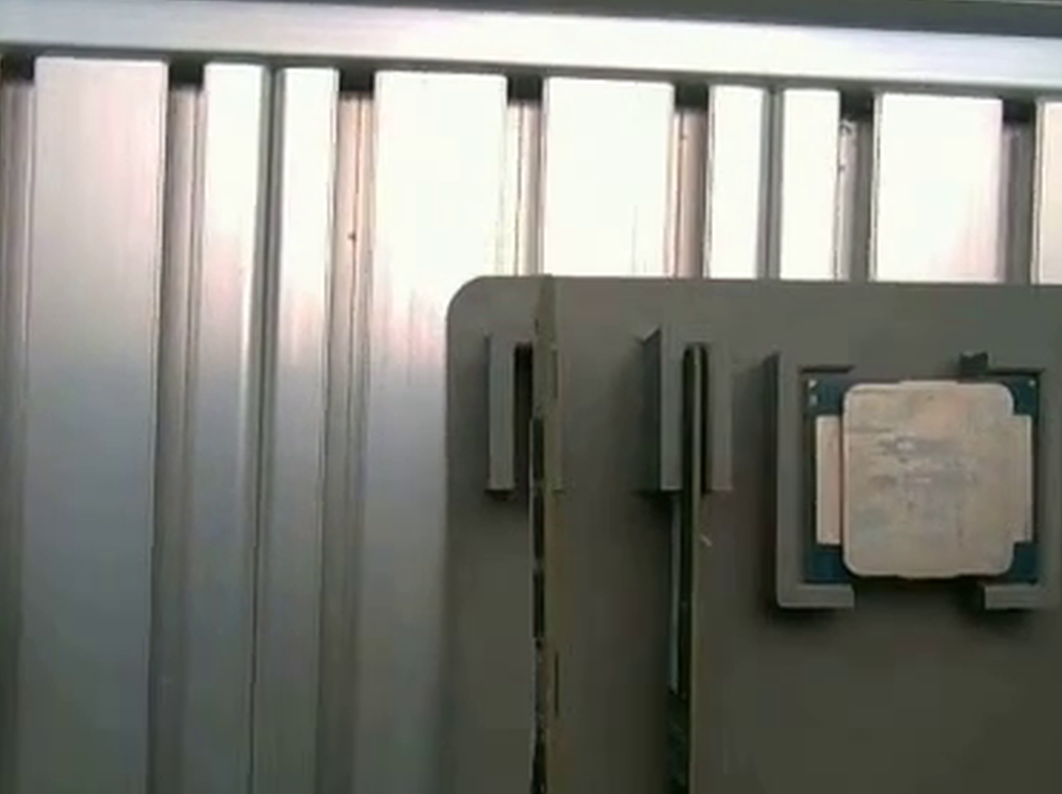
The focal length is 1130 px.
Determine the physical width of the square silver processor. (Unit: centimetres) Roughly 4.8 cm
